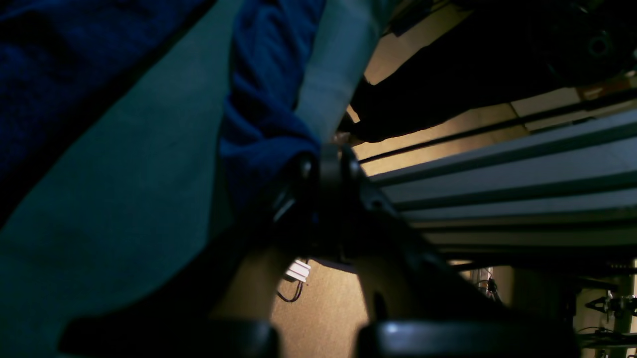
**What is the depth value of the spot at pixel (317, 321)?**
1046 mm

**Depth reading at the spot at pixel (586, 202)?**
137 mm

**What's the camera depth reading for the spot at pixel (14, 144)?**
117 mm

**Determine whether the spot at pixel (81, 81) is located at a distance greater than 100 mm from the camera.**
yep

